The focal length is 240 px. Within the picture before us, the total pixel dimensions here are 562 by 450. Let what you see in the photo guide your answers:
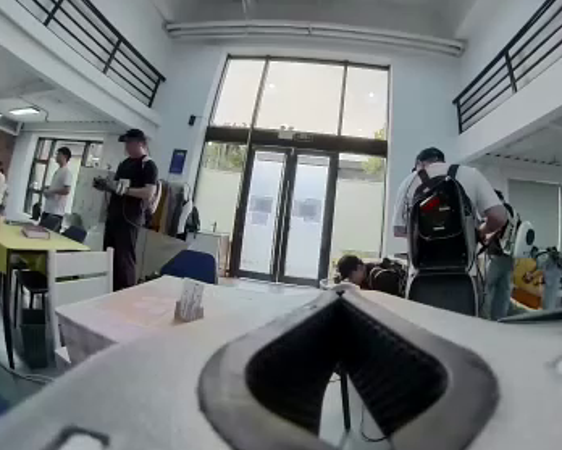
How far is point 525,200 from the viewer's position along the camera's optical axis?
3.378 metres

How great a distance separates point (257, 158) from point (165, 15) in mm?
3754

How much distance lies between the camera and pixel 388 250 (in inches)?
151.33

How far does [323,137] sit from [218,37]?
319.8cm

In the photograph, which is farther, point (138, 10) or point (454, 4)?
point (138, 10)

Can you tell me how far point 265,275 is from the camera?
4.533 m

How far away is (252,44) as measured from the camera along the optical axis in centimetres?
429.7

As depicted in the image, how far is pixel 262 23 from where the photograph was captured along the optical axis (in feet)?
12.381

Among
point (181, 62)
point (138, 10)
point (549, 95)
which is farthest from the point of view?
point (181, 62)

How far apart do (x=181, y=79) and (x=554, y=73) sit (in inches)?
244.79

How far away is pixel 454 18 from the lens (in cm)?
278.3

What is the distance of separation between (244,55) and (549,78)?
5.500 meters

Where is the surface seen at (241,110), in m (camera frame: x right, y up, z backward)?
(-0.880, 2.280, -4.677)

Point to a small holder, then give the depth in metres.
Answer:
(192, 304), 0.879 metres

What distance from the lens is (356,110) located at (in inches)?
164.17

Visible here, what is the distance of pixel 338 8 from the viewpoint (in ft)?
11.866

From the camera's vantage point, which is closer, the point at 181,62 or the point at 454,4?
the point at 454,4

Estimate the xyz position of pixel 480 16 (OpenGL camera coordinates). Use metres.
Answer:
(3.323, 3.558, -2.313)
